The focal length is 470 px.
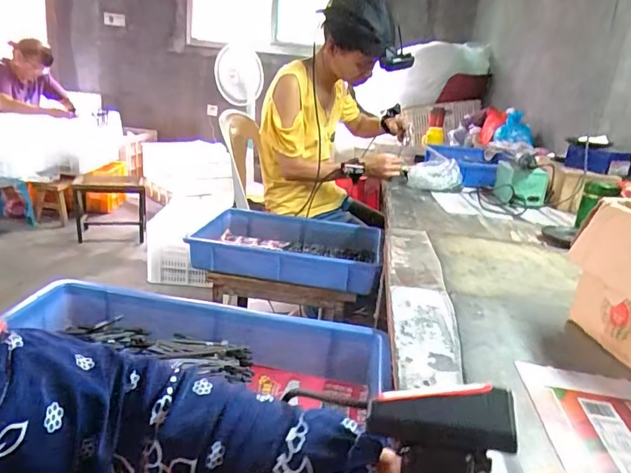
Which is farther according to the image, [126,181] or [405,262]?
[126,181]

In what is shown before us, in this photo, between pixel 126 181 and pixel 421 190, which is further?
pixel 126 181

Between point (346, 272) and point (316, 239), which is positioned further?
point (316, 239)

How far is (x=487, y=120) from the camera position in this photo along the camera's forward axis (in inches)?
77.78

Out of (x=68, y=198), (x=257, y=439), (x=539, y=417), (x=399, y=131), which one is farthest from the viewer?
(x=68, y=198)

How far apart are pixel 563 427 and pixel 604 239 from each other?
0.731 feet

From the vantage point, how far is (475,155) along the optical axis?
1697 mm

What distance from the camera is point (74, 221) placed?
2631mm

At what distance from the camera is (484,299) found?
2.044 ft

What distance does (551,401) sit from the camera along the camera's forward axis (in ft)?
1.385

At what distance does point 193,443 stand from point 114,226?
7.911ft

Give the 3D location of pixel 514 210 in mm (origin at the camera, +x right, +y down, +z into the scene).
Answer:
(496, -64, 1166)

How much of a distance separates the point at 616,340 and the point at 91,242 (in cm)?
240.2

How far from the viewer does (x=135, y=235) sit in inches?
94.79

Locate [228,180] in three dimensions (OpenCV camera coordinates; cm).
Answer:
(-54.1, -34.8, 289.6)

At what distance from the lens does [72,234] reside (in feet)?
8.094

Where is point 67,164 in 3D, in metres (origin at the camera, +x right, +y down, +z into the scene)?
(-1.289, -0.373, 2.431)

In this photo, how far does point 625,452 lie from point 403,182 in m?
1.047

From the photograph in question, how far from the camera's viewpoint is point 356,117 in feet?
5.187

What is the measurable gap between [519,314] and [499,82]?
87.65 inches

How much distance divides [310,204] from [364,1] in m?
0.570

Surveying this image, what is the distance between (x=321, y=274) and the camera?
993 millimetres

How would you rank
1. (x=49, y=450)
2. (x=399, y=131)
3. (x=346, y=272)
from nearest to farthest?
(x=49, y=450), (x=346, y=272), (x=399, y=131)
